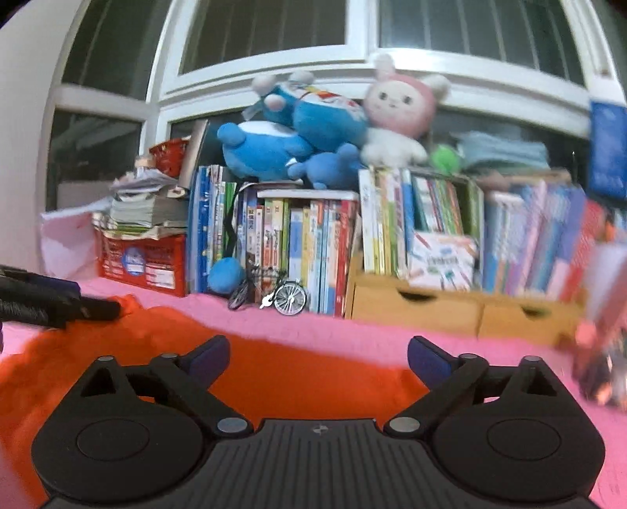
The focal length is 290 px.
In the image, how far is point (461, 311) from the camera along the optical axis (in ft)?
1.55

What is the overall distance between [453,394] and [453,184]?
0.54 metres

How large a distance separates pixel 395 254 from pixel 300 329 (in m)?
0.23

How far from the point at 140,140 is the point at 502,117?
107.9cm

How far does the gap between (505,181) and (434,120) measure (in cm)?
20.5

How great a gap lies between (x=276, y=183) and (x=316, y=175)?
0.08m

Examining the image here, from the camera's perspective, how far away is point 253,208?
0.58 m

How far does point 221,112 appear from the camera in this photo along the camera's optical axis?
745 mm

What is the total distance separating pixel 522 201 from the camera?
0.43 meters

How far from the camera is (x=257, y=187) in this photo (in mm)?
572

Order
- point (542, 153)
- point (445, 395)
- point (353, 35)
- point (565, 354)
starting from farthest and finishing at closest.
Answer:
point (353, 35) → point (542, 153) → point (565, 354) → point (445, 395)

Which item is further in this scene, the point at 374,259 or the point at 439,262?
the point at 374,259

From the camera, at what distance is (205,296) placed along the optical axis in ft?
2.00

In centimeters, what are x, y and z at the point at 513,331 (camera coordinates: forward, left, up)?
(44.2, -35.2, -11.1)

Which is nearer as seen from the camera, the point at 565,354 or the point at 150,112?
the point at 565,354

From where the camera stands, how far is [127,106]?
0.68 m

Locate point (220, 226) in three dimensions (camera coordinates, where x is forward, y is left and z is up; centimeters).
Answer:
(58.7, 20.7, 9.2)

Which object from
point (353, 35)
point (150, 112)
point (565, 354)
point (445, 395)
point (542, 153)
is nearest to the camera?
point (445, 395)

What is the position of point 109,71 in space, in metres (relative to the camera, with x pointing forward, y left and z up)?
(0.584, 0.668, 0.630)

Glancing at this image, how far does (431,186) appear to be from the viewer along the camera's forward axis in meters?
0.52

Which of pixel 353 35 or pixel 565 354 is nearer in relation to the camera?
pixel 565 354

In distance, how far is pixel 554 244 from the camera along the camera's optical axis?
1.419 ft

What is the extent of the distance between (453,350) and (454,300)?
0.296 ft
